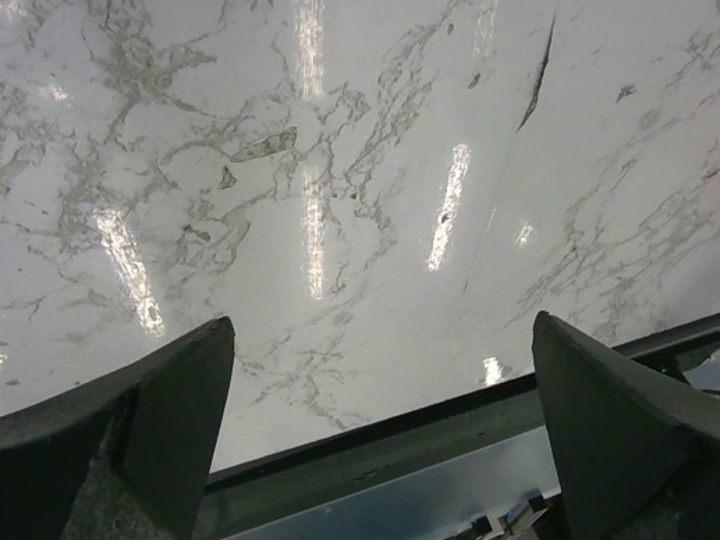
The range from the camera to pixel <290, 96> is 19.3 cm.
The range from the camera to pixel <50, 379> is 27.2 cm.
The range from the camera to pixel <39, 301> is 23.0 cm.
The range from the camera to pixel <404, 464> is 55.0 cm.
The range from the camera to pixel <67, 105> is 17.1 cm.
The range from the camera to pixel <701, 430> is 6.9 cm.
